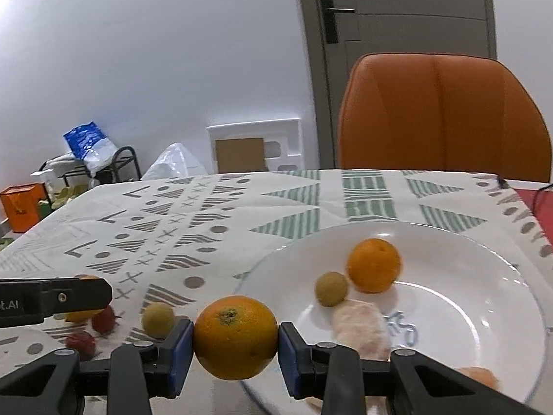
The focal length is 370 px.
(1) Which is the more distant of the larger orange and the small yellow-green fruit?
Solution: the small yellow-green fruit
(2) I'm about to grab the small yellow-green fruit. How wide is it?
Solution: 1.0 inches
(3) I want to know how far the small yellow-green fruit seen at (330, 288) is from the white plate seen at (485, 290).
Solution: 4.6 inches
